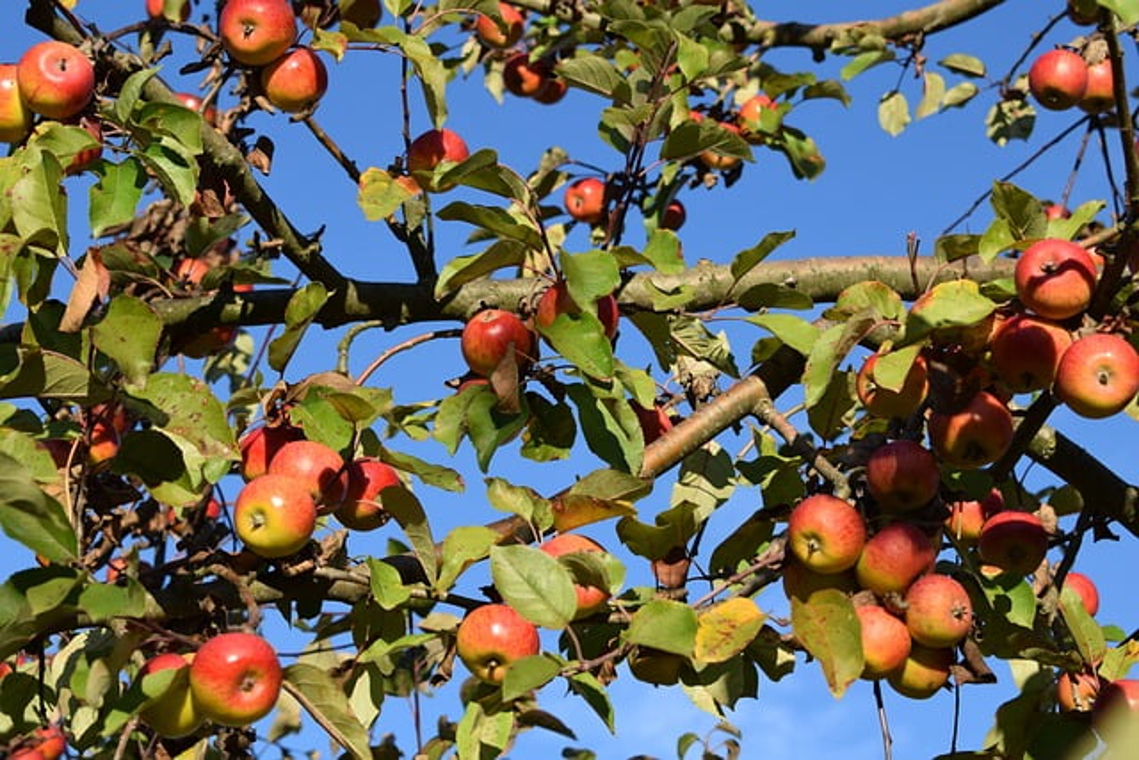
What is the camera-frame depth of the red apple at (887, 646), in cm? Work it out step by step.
Opposite edges: (877, 604), (877, 679)
Physical size across the view ≈ 9.6 cm
Size in pixels = 679 - 604 = 75 px
Focal length ≈ 1460 px
Depth = focal length · physical size / size in pixels = 1460 · 9.6 / 75 = 186.9 cm
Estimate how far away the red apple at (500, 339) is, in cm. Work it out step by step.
Opposite edges: (460, 343), (536, 343)
Physical size across the view ≈ 11.2 cm
Size in pixels = 536 - 460 = 76 px
Depth = focal length · physical size / size in pixels = 1460 · 11.2 / 76 = 215.2 cm
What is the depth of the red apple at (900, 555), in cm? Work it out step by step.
Opposite edges: (862, 587), (924, 531)
Physical size across the view ≈ 10.9 cm
Size in pixels = √((924 - 862)² + (587 - 531)²) = 84 px
Depth = focal length · physical size / size in pixels = 1460 · 10.9 / 84 = 189.5 cm
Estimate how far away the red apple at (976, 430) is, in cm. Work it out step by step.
Opposite edges: (927, 430), (1014, 430)
Physical size across the view ≈ 12.1 cm
Size in pixels = 1014 - 927 = 87 px
Depth = focal length · physical size / size in pixels = 1460 · 12.1 / 87 = 203.1 cm
